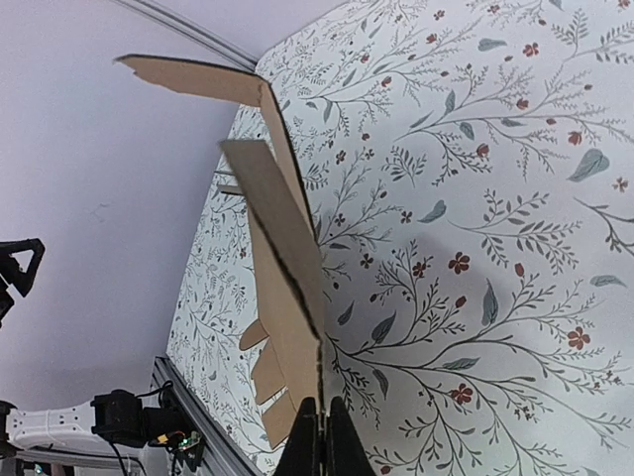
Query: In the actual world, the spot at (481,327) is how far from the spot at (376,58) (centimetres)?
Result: Around 33.8 centimetres.
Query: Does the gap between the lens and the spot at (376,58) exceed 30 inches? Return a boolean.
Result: false
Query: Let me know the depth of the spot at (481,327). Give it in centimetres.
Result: Roughly 20.9 centimetres from the viewpoint.
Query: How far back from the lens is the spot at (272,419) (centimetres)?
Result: Approximately 33.0 centimetres.
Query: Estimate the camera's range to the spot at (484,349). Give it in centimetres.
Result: 20.2 centimetres.
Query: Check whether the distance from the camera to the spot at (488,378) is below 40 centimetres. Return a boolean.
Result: true
